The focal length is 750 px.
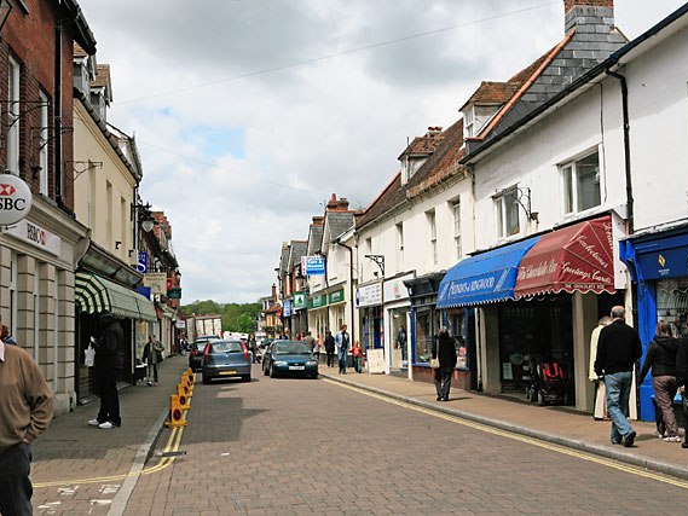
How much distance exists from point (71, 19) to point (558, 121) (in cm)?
1083

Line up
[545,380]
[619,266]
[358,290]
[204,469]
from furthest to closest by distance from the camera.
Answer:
[358,290] > [545,380] > [619,266] > [204,469]

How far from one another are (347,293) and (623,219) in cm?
2437

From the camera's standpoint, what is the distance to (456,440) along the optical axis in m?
11.7

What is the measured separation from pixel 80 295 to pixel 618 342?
40.9ft

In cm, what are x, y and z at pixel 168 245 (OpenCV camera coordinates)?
(-1563, -108, 6655)

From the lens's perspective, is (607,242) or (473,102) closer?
(607,242)

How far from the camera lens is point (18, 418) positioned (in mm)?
4884

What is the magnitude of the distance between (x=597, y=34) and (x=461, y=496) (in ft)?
54.9

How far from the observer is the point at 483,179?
2001cm

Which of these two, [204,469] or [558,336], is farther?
[558,336]

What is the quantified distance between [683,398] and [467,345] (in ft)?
35.2

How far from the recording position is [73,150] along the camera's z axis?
17894 mm

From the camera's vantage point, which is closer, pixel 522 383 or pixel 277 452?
pixel 277 452

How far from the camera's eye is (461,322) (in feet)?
70.9

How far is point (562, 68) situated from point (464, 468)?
14.2m

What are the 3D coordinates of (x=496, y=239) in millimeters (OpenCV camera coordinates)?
(3869, -460, 19151)

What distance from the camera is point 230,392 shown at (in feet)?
74.4

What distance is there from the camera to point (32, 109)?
13.0 metres

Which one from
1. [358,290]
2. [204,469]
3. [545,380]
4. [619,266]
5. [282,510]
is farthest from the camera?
[358,290]

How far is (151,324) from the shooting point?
39.4 m

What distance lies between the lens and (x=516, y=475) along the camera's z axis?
8.62 m

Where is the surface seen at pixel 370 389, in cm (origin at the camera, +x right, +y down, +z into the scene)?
(80, 396, 2254)
